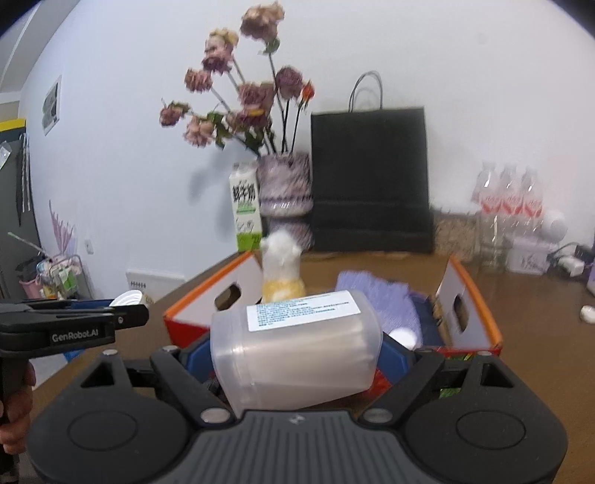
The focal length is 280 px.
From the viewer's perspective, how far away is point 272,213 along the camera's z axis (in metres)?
0.637

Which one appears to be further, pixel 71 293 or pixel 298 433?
pixel 71 293

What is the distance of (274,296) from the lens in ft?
1.125

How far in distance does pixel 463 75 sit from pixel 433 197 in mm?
333

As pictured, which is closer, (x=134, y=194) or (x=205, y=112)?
(x=205, y=112)

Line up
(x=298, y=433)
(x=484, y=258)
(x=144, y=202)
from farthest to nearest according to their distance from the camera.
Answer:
1. (x=144, y=202)
2. (x=484, y=258)
3. (x=298, y=433)

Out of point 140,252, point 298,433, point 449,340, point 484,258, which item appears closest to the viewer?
point 298,433

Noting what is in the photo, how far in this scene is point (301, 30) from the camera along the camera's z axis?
541 mm

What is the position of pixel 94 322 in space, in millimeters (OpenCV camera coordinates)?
(-121, 32, 129)

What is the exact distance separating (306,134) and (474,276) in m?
0.521

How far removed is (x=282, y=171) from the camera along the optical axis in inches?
23.39

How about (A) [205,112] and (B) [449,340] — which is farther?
(A) [205,112]

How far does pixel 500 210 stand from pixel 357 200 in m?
0.343

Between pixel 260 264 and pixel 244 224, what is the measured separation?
26.7 cm

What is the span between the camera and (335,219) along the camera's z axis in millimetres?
602

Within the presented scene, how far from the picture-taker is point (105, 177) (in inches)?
39.85

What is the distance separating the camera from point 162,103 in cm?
77.5

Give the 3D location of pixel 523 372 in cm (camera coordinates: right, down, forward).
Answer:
(25.4, 11.7, 21.9)

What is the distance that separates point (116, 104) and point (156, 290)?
86.6 centimetres

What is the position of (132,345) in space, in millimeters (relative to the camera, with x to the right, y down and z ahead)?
(-244, 113, 345)

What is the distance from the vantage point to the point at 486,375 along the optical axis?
7.5 centimetres

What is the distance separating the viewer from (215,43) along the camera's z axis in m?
0.421

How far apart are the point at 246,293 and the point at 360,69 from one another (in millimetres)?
594
